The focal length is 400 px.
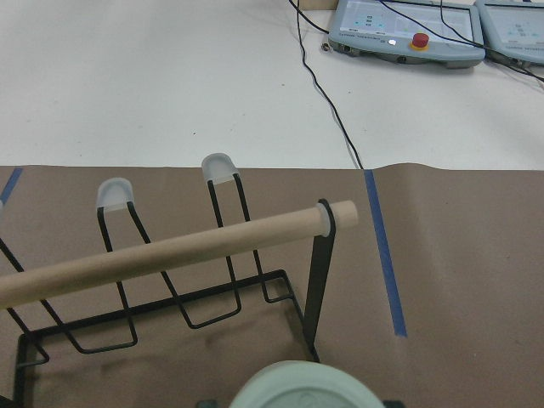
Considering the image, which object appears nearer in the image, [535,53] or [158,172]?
[158,172]

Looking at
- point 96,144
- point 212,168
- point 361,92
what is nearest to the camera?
point 212,168

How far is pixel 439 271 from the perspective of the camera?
37.6 cm

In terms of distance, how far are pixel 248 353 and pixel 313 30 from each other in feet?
2.448

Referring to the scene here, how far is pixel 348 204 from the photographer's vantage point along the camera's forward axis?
195mm

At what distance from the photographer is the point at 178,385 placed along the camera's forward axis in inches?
12.19

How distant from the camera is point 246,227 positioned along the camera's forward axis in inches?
7.37

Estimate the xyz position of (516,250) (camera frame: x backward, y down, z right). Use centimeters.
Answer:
(-39.1, 4.4, 24.2)

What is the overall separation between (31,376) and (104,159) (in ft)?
1.228

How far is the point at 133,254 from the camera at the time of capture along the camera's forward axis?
0.178 m

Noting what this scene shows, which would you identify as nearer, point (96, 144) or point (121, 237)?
point (121, 237)

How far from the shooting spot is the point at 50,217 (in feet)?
1.353

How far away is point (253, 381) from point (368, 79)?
0.678 metres

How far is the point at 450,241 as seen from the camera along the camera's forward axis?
0.397 m

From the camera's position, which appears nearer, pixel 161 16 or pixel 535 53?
pixel 535 53

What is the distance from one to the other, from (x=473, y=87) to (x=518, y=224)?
1.384 ft

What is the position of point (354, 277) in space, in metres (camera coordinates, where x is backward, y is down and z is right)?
(-0.371, 0.067, 0.077)

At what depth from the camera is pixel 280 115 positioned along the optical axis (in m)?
0.684

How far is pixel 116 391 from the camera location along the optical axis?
306 millimetres

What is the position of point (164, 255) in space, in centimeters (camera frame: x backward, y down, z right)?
(-18.0, 2.2, -4.9)

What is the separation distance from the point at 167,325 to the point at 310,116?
0.455 metres

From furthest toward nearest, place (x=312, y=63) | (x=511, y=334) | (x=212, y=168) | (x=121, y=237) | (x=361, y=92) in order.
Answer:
1. (x=312, y=63)
2. (x=361, y=92)
3. (x=121, y=237)
4. (x=511, y=334)
5. (x=212, y=168)

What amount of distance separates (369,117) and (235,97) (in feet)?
0.790
